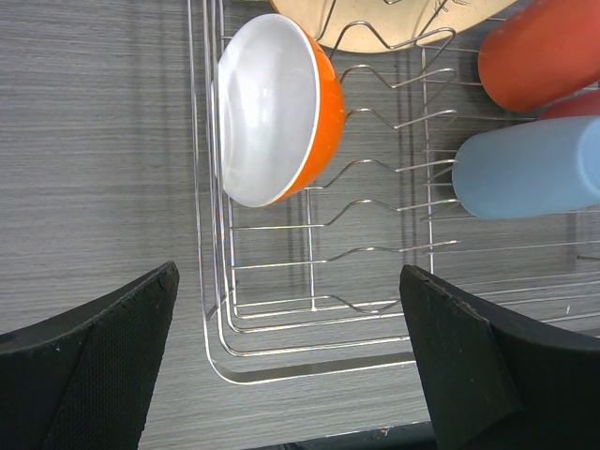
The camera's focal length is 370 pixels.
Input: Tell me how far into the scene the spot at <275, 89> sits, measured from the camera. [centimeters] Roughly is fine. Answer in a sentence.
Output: The spot at <275, 89> appears at a camera distance of 25 centimeters.
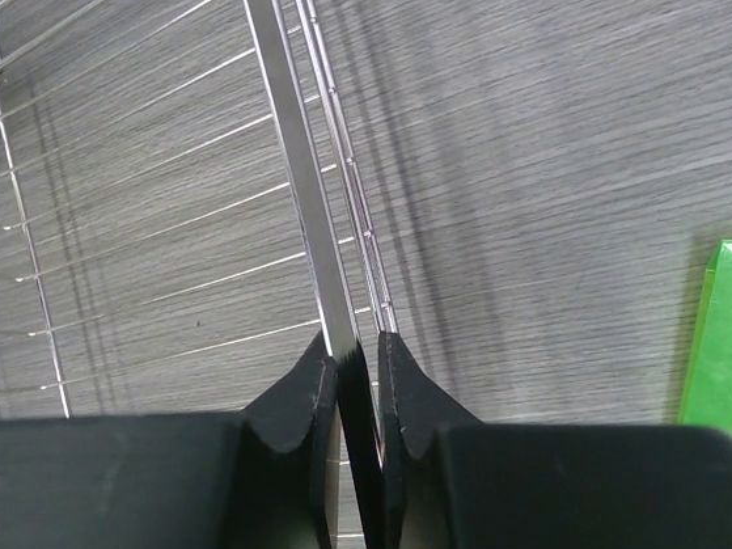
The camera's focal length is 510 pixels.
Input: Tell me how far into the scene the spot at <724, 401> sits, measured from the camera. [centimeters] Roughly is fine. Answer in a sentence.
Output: The spot at <724, 401> appears at a camera distance of 17 centimeters.
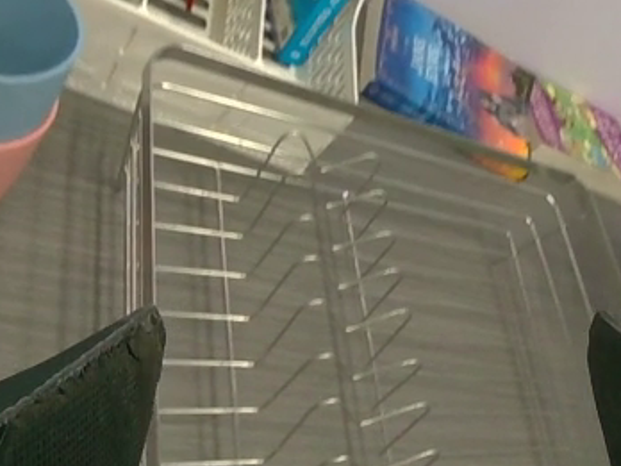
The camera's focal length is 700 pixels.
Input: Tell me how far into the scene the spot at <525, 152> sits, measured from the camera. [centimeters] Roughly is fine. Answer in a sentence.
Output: The spot at <525, 152> appears at a camera distance of 73 centimeters.
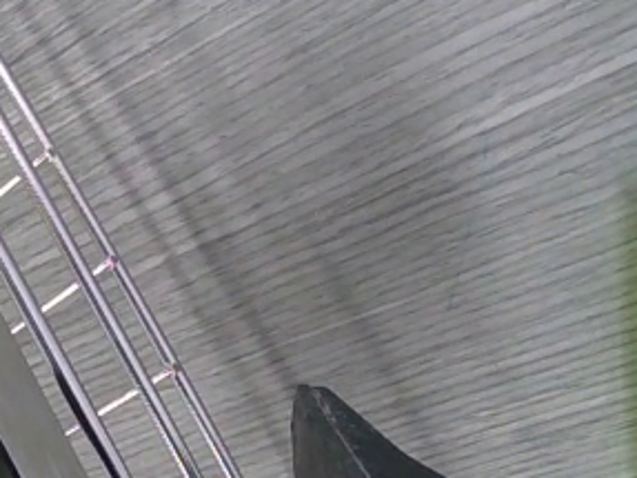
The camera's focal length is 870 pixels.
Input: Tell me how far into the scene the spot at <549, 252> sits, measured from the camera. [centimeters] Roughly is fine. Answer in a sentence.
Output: The spot at <549, 252> appears at a camera distance of 20 centimeters.
